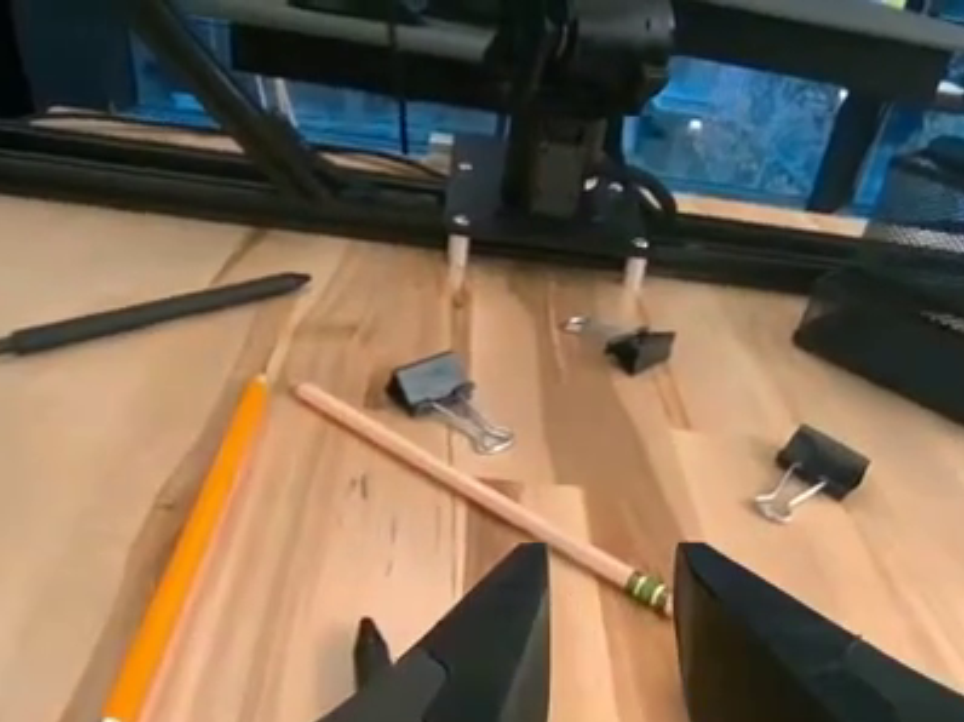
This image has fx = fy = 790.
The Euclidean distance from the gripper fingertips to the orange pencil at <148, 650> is 16 centimetres.
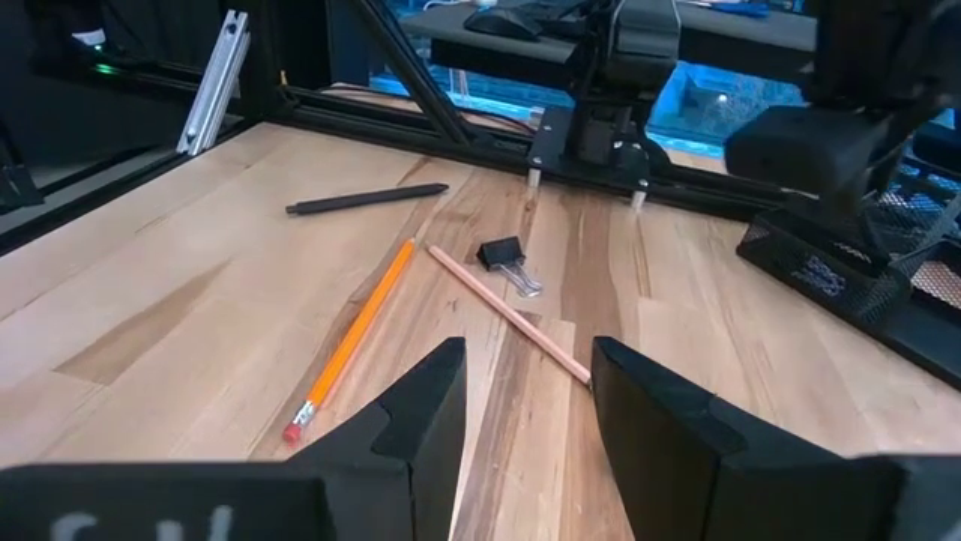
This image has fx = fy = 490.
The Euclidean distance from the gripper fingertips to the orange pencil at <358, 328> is 20 centimetres.
